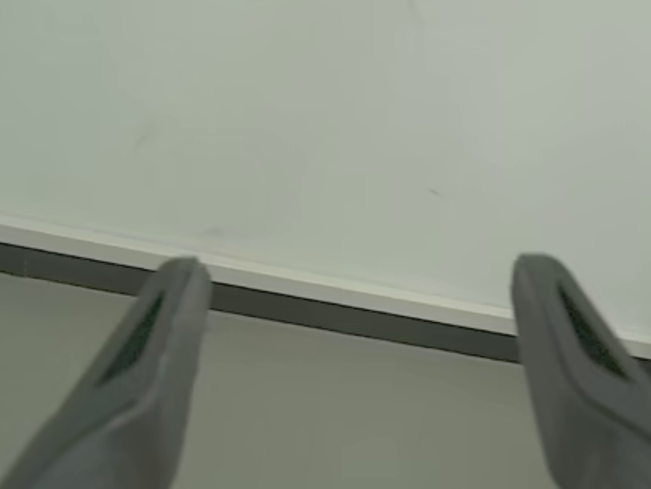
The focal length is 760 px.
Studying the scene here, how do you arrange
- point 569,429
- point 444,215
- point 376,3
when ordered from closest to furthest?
point 569,429 → point 376,3 → point 444,215

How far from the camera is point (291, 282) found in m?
0.809

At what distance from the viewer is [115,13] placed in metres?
0.649

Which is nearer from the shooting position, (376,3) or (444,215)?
(376,3)

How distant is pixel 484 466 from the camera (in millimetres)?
759

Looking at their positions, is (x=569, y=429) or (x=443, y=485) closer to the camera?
(x=569, y=429)

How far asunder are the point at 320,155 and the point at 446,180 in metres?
0.127

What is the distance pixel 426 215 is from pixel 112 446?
70.4cm

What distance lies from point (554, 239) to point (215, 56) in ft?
1.288

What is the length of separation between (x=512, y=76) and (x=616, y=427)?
643mm

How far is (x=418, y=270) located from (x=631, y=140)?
25.3 centimetres

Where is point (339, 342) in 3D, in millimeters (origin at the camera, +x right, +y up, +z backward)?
(18, -110, -851)

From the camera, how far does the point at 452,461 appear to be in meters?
0.753

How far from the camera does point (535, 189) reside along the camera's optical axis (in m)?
0.749

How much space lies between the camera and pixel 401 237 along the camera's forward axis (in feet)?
2.580

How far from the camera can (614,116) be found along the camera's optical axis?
702mm

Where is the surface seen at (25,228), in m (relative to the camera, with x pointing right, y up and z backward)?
(-0.304, 0.017, -0.775)

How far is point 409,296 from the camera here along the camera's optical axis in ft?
2.708

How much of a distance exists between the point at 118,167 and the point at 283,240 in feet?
0.595

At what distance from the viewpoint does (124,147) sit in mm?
727

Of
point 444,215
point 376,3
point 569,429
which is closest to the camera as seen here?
point 569,429

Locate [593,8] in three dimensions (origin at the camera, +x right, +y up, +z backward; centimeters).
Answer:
(23.4, 20.6, -64.1)
